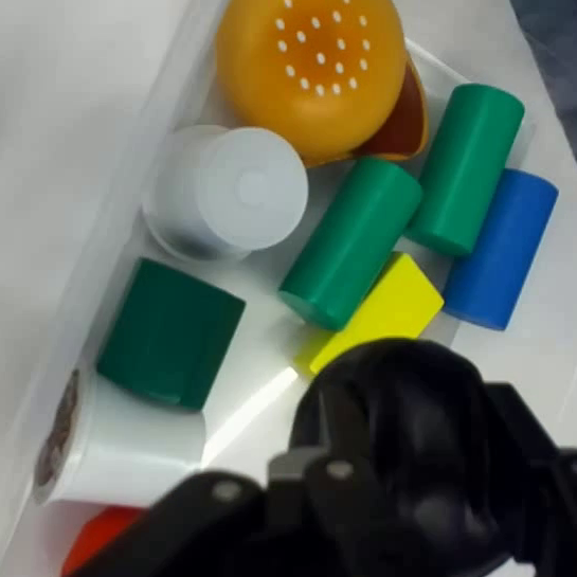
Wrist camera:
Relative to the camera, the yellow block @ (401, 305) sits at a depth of 30 cm.
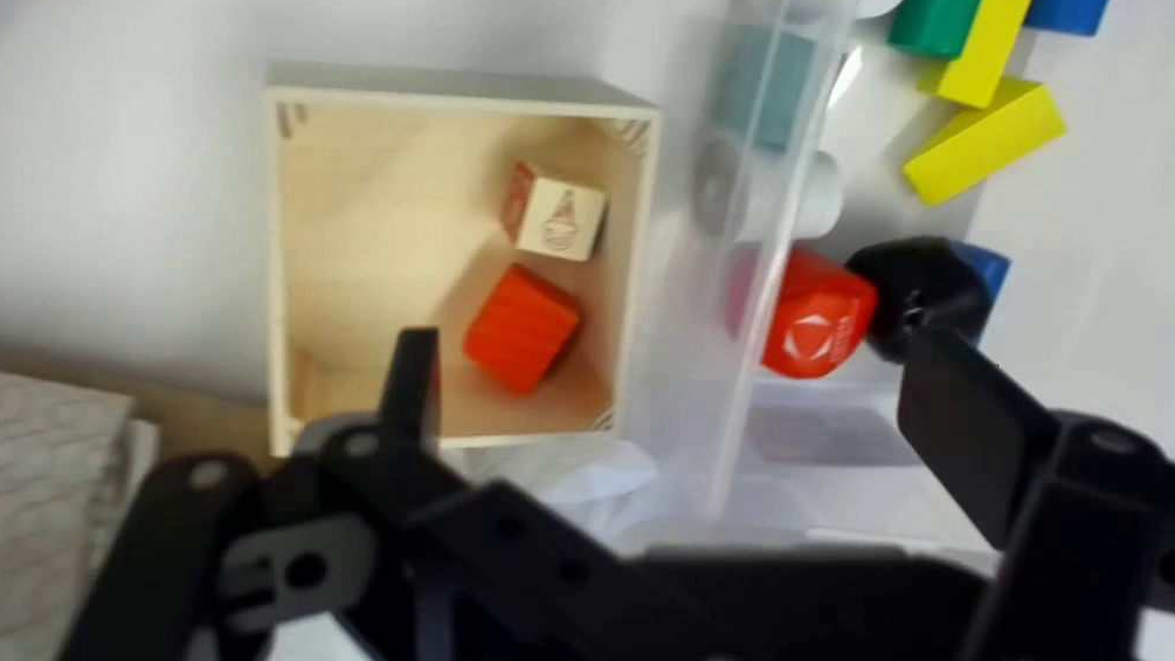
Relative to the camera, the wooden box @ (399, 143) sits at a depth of 34 cm.
